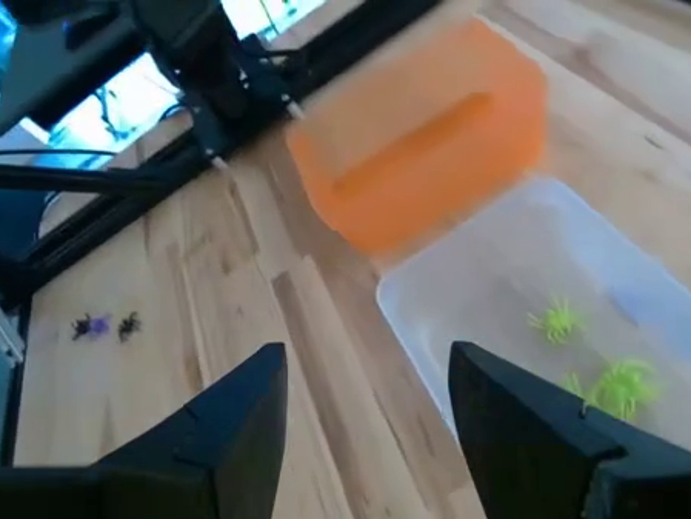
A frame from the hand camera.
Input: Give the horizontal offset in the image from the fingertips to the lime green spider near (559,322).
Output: For the fingers to line up with the lime green spider near (559,322), the hand should shift 0.133 m to the right.
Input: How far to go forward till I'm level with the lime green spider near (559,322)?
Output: For the fingertips to be even with the lime green spider near (559,322), the arm must advance 0.184 m.
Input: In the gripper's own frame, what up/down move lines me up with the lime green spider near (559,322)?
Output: In gripper coordinates, the vertical correction needed to align with the lime green spider near (559,322) is 0.079 m down.
